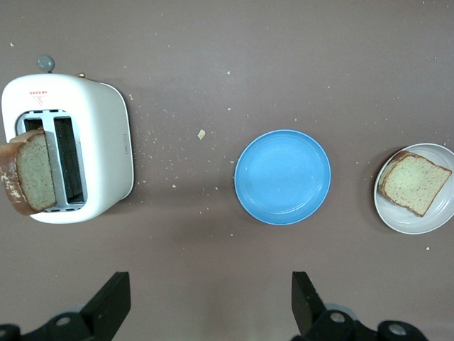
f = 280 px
<question>If the arm jogs its gripper a bit to the right in the camera image, does that move it away from or toward the slice located at column 25, row 172?</question>
<answer>away from</answer>
<question>If this image were a map with north pointing up, which of the slice located at column 25, row 172 or the toaster located at column 81, row 113 would lie further north?</question>
<answer>the toaster</answer>
<question>Hit the toaster located at column 81, row 113 sideways toward the nearest side edge of the frame. Which way is that, right or left?</question>
<answer>left</answer>
<question>If this image loads line by line from the bottom up, which of the slice located at column 25, row 172 or the toaster located at column 81, row 113 appears on screen first?</question>
<answer>the slice</answer>
<question>If the gripper pushed the slice located at column 25, row 172 sideways away from itself, which way would the slice located at column 25, row 172 slide, right or left, from the camera's view?</question>
<answer>left</answer>
